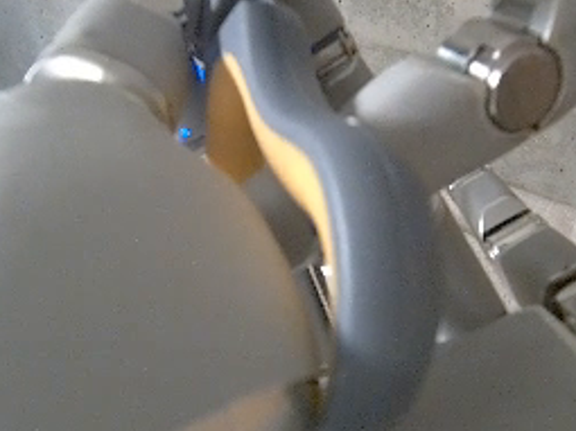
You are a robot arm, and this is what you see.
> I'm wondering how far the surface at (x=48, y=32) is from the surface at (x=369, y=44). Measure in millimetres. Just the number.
715
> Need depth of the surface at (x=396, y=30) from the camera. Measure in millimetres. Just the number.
750
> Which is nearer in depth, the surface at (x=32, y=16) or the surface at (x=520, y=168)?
surface at (x=520, y=168)
